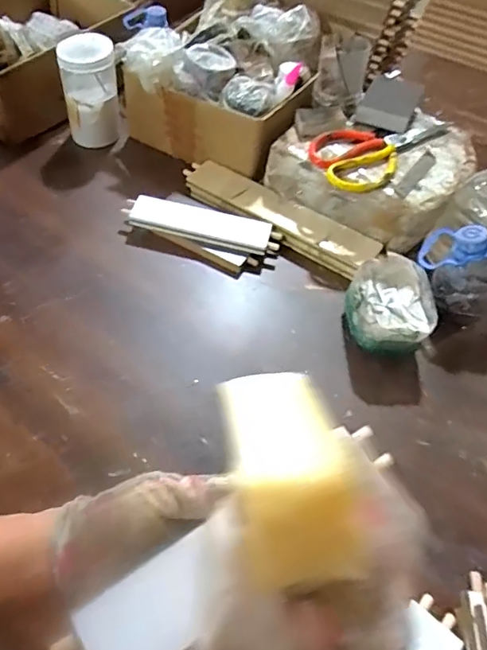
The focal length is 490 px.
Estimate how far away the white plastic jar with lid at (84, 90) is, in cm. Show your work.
Edges: (82, 33), (98, 149)
Real span ≈ 18.8 cm
Apparent span = √((98 − 82)² + (149 − 33)²) = 117 px
Distance = focal length × real span ÷ apparent span = 490 × 18.8 ÷ 117 = 78.7 cm
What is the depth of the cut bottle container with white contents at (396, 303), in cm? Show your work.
Edges: (392, 253), (392, 353)
Real span ≈ 11.8 cm
Apparent span = 353 − 253 = 100 px
Distance = focal length × real span ÷ apparent span = 490 × 11.8 ÷ 100 = 57.8 cm
